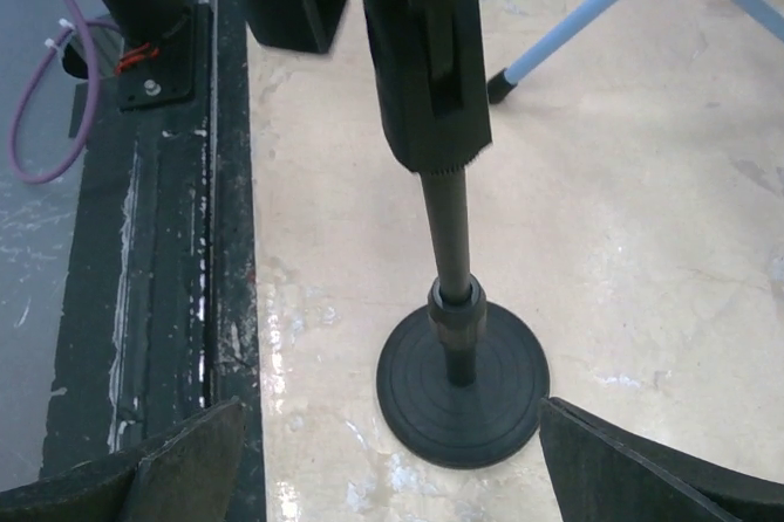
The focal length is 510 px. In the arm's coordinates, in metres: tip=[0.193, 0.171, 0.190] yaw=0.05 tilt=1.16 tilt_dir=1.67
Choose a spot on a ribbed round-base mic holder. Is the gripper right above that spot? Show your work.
Ribbed round-base mic holder: pixel (463, 379)
Where the gripper would land: (428, 467)
Error right in the image ≈ 0.024 m
Error up in the image ≈ 0.047 m
Image right, in the arm's axes = (cos(yaw), sin(yaw)) = (cos(0.05), sin(0.05)) = (0.999, 0.050)
Image up, in the arm's axes = (-sin(yaw), cos(yaw)) = (-0.050, 0.999)
Move = error right · image right + error up · image up = 0.024 · (0.999, 0.050) + 0.047 · (-0.050, 0.999) = (0.022, 0.048) m
Goal = tip + move = (0.193, 0.171) + (0.022, 0.048) = (0.215, 0.219) m
Distance to move = √(0.022² + 0.048²) = 0.053 m
Lined up (within 0.02 m)? 0.053 ≥ 0.02, so no
